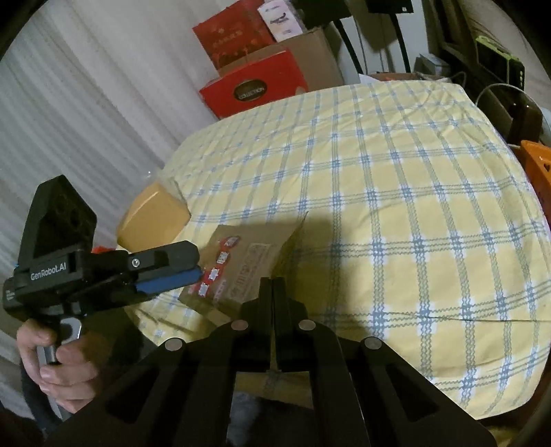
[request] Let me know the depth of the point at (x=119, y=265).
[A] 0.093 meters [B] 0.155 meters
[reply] [A]
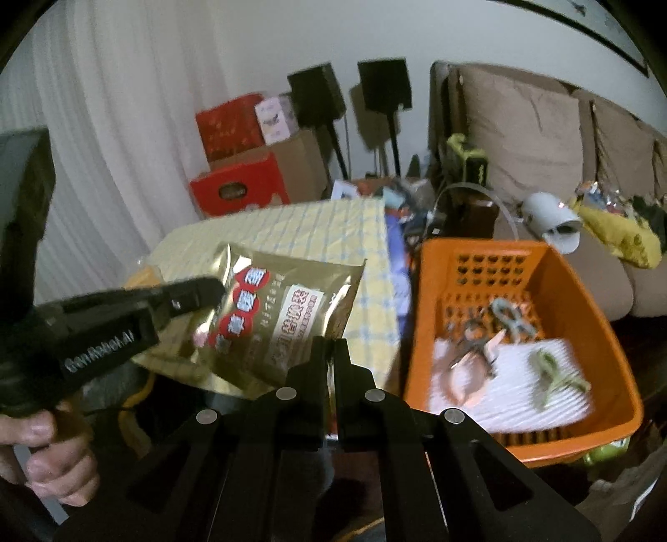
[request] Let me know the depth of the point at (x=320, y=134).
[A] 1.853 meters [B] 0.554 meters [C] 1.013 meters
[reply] [C]
